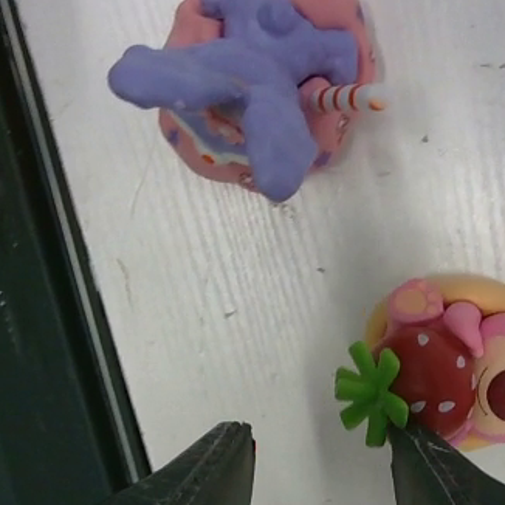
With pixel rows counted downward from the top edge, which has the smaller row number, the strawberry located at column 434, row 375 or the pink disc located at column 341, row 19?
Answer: the pink disc
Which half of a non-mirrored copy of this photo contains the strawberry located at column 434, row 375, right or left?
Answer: right
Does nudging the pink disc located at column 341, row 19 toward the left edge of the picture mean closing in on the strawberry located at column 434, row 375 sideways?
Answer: no
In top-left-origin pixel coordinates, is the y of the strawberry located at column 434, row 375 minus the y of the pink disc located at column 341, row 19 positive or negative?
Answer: positive
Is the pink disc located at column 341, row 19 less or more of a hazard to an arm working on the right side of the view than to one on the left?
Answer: more
